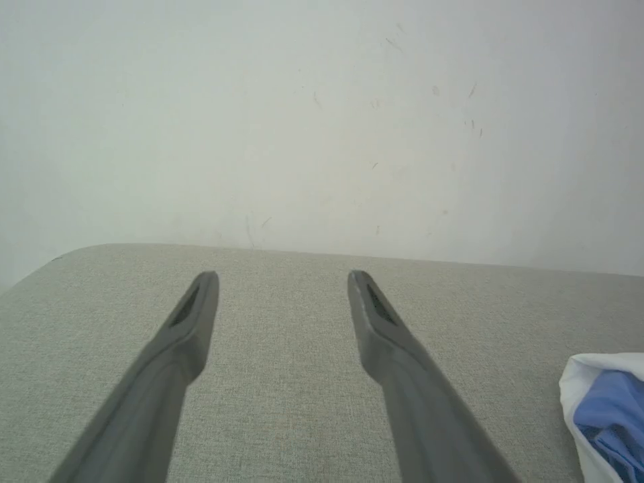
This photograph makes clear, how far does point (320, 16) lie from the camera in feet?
1.679

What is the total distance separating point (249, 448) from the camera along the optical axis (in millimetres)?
229

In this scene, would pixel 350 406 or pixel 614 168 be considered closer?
pixel 350 406

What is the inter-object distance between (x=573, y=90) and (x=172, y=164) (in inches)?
28.66

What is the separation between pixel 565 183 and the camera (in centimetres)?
66.0

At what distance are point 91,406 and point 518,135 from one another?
0.723 m

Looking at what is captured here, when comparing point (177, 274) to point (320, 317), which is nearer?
point (320, 317)

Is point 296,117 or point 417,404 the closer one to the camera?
point 417,404

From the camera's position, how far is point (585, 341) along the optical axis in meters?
0.361

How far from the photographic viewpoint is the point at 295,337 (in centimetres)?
32.7

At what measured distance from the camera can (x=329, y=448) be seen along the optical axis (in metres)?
0.235

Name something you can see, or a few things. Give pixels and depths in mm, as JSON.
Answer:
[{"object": "white wall", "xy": [296, 121], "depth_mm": 581}]

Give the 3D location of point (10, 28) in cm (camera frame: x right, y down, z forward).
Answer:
(-52.9, -36.4, 48.4)

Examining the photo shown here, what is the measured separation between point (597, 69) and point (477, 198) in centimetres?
28.3

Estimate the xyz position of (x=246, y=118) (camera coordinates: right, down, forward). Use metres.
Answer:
(-0.136, -0.220, 0.574)

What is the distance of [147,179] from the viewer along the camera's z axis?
2.018 ft

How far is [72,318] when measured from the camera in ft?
1.081

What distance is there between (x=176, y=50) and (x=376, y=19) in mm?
331
